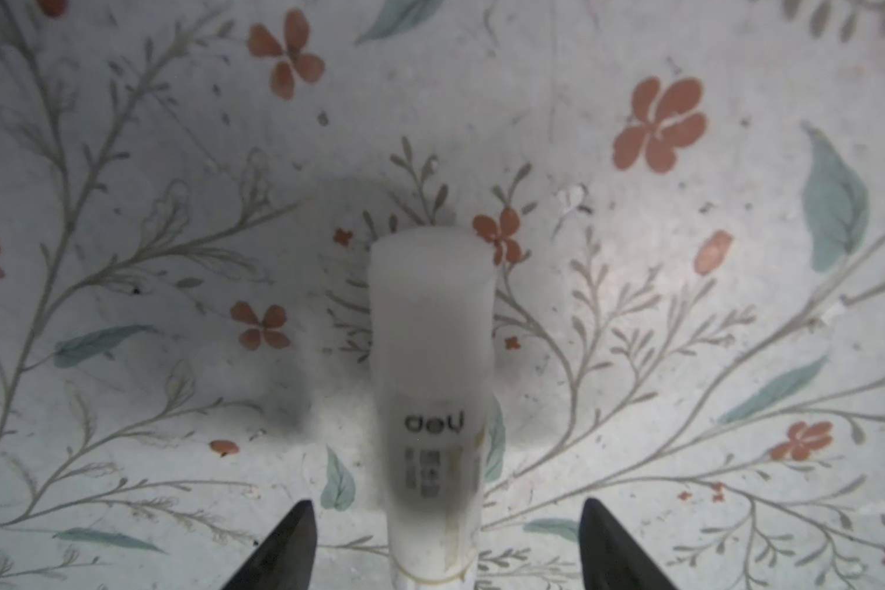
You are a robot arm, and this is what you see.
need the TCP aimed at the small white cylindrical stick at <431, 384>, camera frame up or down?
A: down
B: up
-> B
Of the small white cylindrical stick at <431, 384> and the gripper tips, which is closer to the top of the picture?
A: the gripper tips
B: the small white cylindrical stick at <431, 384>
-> B
